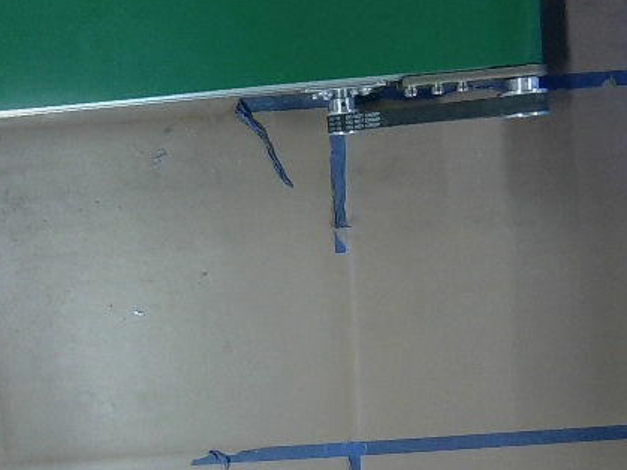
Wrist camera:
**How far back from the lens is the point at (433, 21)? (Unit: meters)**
0.383 m

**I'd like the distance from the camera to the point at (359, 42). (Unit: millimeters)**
384 mm

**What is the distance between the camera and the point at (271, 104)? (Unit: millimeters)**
457 mm

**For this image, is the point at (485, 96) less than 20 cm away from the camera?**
nope

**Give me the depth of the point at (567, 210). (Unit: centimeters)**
46.8 cm

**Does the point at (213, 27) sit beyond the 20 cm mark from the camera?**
yep

